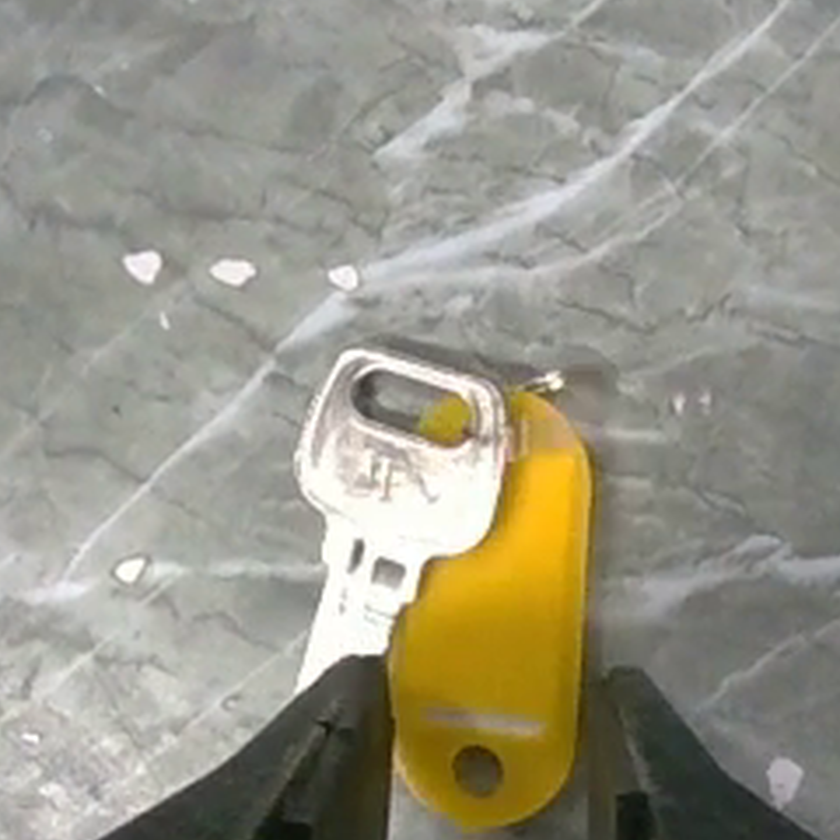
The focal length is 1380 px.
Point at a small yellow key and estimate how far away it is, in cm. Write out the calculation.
Pixel: (491, 645)
Edges: (412, 606), (584, 615)
Span in the image = √((584 - 412)² + (615 - 606)²) = 172 px
True span ≈ 1.9 cm
Distance from the camera = focal length · true span / span in the image = 1380 · 1.9 / 172 = 15.2 cm
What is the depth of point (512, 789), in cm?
15.0
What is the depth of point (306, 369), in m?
0.156
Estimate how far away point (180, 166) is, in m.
0.156
